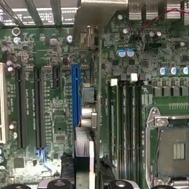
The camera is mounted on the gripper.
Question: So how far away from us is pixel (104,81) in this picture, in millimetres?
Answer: 269

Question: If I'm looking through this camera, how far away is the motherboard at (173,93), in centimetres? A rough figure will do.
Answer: 27

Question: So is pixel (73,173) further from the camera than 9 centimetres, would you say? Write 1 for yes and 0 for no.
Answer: 1

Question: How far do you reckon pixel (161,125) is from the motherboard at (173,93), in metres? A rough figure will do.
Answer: 0.04

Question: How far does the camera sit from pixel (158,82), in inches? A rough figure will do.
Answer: 11

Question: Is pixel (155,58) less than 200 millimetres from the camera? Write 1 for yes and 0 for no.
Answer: 0

